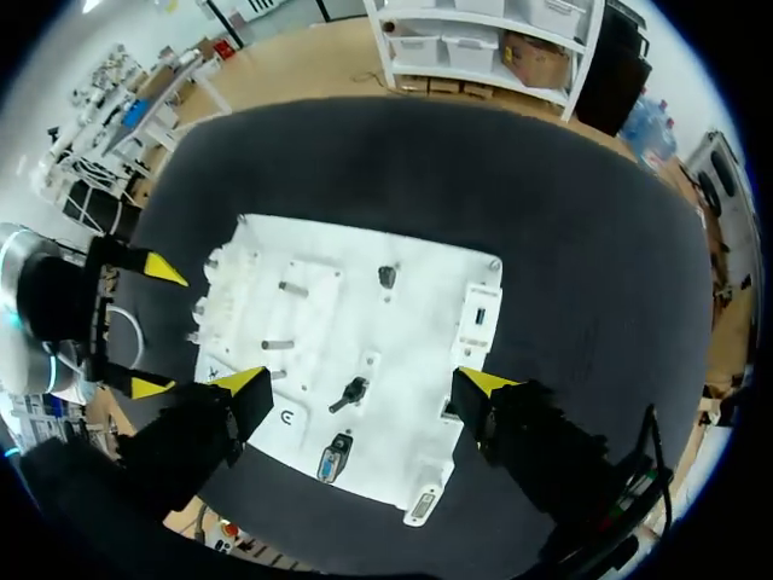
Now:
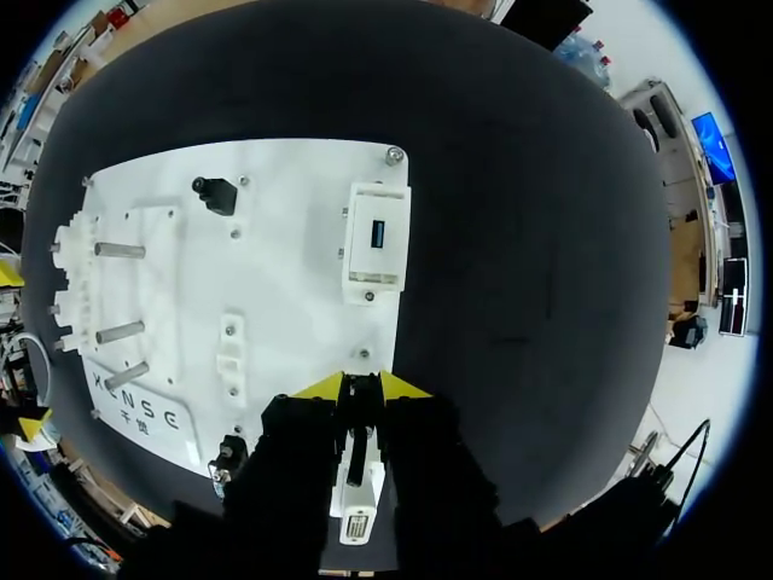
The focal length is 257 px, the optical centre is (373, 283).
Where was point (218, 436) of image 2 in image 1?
[328, 434]
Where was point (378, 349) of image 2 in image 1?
hidden
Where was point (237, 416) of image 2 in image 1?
[351, 422]
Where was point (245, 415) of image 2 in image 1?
[358, 422]
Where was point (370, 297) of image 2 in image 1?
[468, 353]
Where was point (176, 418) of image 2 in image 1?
[293, 417]
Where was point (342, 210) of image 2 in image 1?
[461, 299]
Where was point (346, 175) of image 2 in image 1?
[462, 272]
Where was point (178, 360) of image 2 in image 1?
[316, 375]
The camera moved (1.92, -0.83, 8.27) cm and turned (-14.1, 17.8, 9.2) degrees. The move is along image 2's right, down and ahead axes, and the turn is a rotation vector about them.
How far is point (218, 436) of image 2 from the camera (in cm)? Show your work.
Match in image 1: (328, 434)
Lens distortion: too large to triangulate
Depth by eye ~ 13.1 cm
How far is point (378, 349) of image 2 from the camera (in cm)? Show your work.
Match in image 1: hidden, so can't triangulate
Depth by eye ~ 13.6 cm
